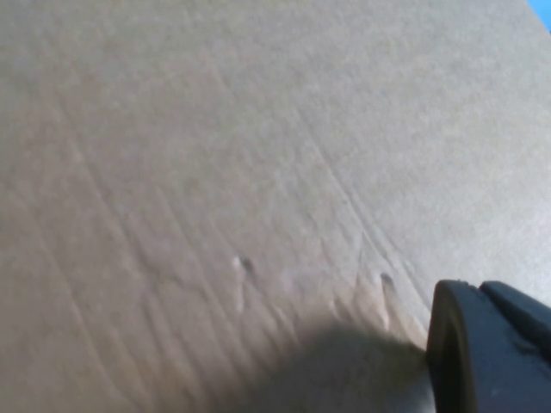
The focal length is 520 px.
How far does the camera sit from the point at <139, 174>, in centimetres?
9.2 centimetres
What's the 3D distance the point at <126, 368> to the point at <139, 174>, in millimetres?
33 millimetres
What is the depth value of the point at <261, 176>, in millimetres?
105 millimetres
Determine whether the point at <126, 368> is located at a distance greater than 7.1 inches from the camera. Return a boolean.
false
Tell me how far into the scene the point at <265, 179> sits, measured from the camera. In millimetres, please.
105 millimetres
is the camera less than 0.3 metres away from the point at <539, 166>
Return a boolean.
true
